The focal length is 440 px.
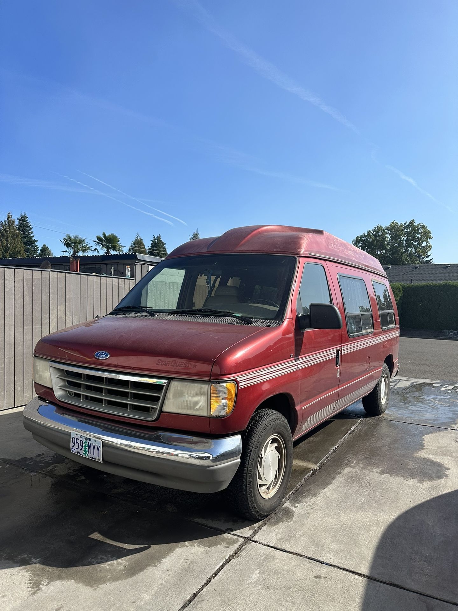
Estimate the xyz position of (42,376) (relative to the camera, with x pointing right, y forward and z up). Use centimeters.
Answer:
(-154, 362, -59)

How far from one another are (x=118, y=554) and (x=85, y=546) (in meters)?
0.26

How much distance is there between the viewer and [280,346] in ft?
11.1

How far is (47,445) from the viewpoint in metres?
3.40

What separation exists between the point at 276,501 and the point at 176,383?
4.57ft

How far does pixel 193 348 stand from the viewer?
288cm

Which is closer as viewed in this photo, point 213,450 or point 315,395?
point 213,450

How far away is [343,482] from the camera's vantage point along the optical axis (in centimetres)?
406

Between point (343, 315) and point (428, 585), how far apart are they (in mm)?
2611

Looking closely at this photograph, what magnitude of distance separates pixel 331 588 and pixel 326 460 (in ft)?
6.96

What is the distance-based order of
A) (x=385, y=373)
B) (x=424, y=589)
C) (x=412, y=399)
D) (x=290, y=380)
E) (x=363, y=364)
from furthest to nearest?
(x=412, y=399), (x=385, y=373), (x=363, y=364), (x=290, y=380), (x=424, y=589)

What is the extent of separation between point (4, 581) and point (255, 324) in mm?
2287

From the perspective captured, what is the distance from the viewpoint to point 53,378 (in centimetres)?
350

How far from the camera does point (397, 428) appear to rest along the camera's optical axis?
19.5 feet

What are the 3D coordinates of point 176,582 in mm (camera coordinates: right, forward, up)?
(-306, 2584, -1632)

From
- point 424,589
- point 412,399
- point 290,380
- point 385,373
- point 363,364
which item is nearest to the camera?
point 424,589

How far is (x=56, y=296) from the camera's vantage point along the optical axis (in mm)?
6910

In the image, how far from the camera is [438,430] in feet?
19.3

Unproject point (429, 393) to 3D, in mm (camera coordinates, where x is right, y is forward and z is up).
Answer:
(3882, 8500, -1705)

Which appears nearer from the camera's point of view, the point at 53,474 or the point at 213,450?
the point at 213,450

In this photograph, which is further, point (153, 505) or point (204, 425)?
point (153, 505)

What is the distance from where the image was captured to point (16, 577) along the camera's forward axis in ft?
8.59

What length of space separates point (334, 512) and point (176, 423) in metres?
1.61
